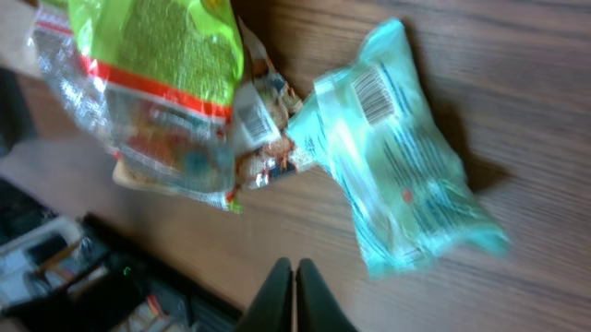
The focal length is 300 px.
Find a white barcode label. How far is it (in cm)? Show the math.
Position in the image: (372, 91)
Edges: (363, 75), (384, 118)
Apparent size = √((384 - 363)² + (118 - 75)²) = 48 px
Real size ≈ 2.3 cm
Depth = focal length × real size / apparent size = 300 × 2.3 / 48 = 14.4 cm
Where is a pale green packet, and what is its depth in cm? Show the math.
Position in the image: (364, 128)
Edges: (340, 69), (433, 258)
Apparent size = √((433 - 340)² + (258 - 69)²) = 211 px
Real size ≈ 10.9 cm
Depth = focal length × real size / apparent size = 300 × 10.9 / 211 = 15.5 cm
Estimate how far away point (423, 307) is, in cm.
21.8
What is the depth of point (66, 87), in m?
0.148
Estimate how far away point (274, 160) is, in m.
0.202
